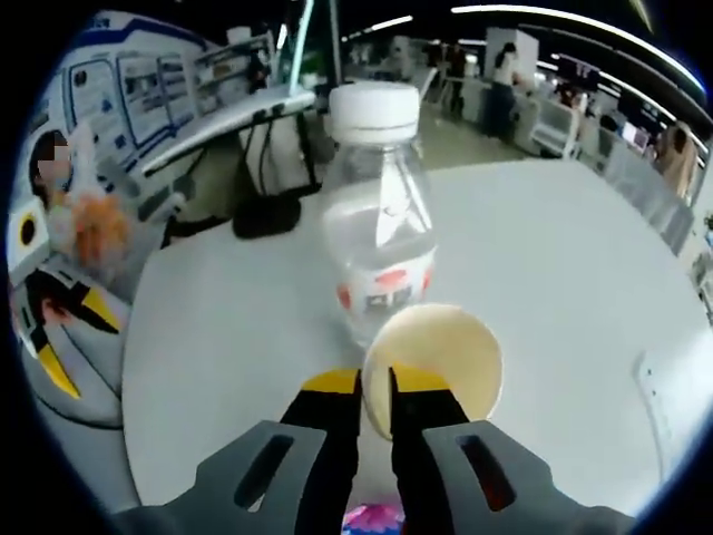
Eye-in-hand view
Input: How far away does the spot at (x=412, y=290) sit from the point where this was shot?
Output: 11.8 centimeters.
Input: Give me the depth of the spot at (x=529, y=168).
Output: 41.2 centimeters.
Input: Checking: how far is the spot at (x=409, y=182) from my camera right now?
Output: 8.6 centimeters.
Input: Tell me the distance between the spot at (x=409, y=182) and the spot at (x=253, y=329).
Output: 18.8 centimeters.
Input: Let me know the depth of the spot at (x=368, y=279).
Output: 10.4 centimeters.
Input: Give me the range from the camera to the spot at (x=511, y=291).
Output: 21.0 centimeters.
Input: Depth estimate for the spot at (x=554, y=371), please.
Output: 14.7 centimeters.
